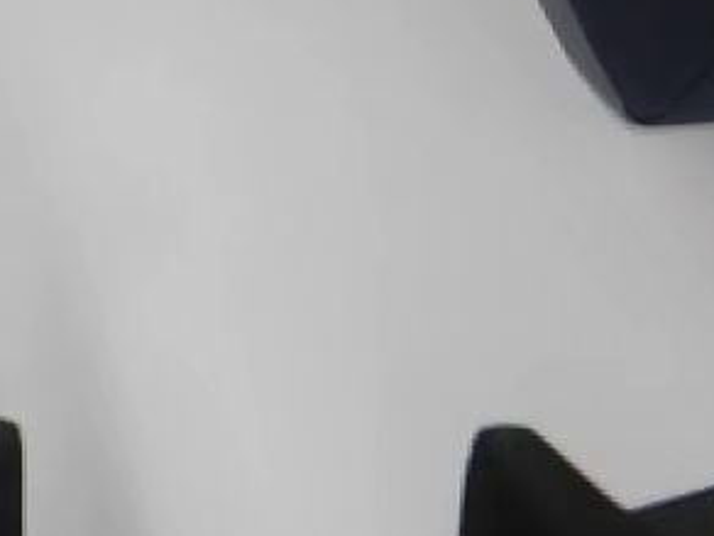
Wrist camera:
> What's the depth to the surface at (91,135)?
377 mm.
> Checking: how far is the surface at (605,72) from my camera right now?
It's about 429 mm away.
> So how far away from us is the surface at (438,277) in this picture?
Looks like 375 mm.
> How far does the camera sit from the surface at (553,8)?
I'd say 424 mm.
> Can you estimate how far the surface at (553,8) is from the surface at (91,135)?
Just about 166 mm.
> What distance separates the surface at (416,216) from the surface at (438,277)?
About 21 mm, straight-line.
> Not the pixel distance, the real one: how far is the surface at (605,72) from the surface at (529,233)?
Roughly 78 mm.
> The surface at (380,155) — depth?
It's roughly 389 mm from the lens.
